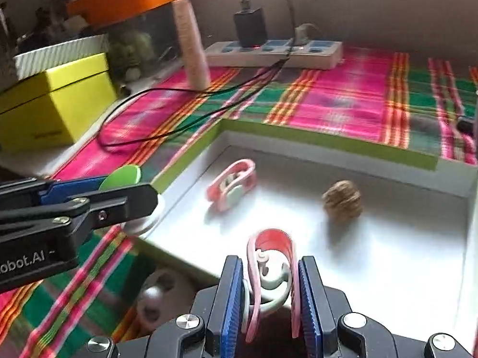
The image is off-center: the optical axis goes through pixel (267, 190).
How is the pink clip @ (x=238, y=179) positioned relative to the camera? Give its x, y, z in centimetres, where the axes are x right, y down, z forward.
(-2.3, -0.9, 24.0)
